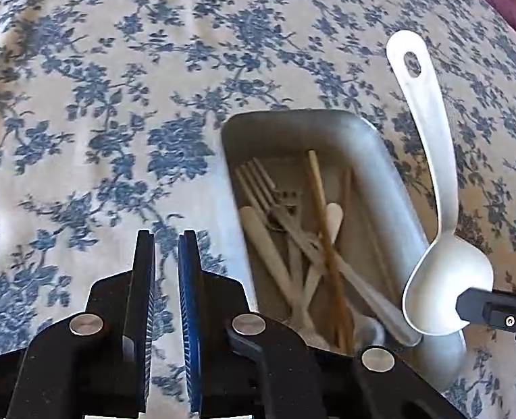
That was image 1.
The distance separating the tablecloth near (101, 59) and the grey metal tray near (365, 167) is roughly ten inches.
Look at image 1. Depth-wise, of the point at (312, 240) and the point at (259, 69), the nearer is the point at (312, 240).
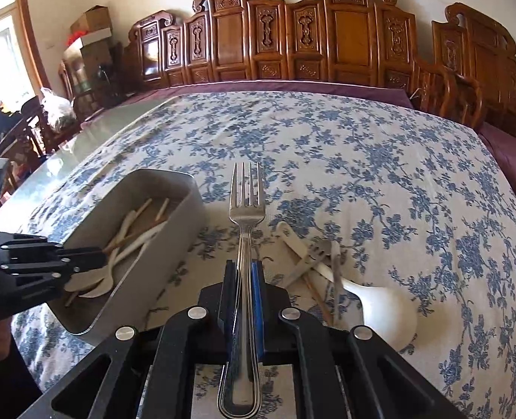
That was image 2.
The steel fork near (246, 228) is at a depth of six inches.
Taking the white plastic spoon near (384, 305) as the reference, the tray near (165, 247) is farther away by two inches.
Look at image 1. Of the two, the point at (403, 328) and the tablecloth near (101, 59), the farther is the tablecloth near (101, 59).
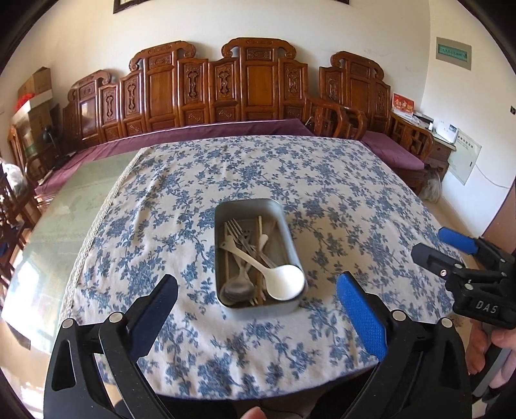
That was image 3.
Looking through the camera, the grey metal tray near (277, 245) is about fourteen inches away.
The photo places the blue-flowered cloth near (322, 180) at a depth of twenty-one inches.
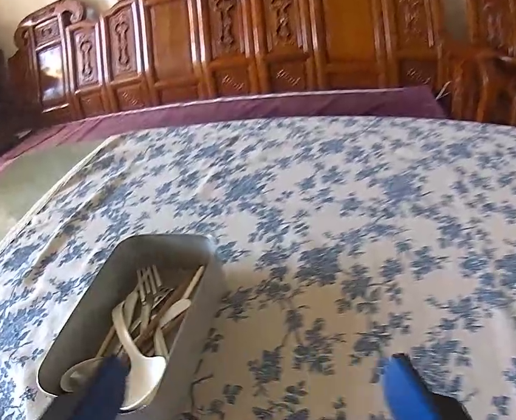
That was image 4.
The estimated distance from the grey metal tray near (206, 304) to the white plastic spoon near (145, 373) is three inches.
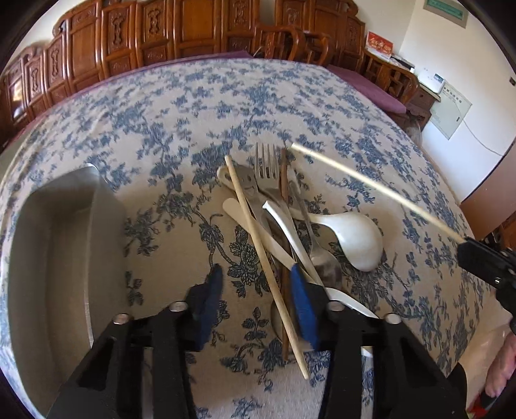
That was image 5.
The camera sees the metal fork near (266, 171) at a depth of eight inches.
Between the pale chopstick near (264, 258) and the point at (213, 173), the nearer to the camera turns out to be the pale chopstick near (264, 258).
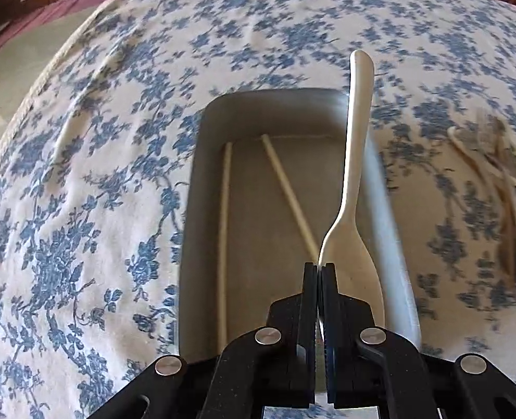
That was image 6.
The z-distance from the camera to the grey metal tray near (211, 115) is nine inches.
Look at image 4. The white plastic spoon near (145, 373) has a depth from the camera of eleven inches.
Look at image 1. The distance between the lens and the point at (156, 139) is thirteen inches.
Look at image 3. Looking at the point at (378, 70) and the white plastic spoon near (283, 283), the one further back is the point at (378, 70).
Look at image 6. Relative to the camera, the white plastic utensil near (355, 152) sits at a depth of five inches.
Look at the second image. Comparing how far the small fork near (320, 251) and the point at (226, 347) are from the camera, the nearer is the point at (226, 347).
